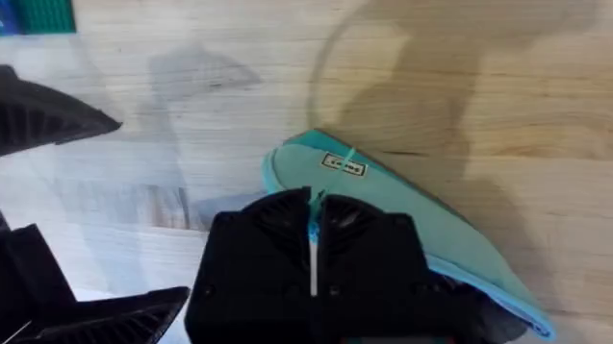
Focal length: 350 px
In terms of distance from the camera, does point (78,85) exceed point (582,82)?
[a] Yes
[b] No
a

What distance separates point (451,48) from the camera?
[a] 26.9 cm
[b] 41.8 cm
a

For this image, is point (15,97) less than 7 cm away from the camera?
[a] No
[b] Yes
a

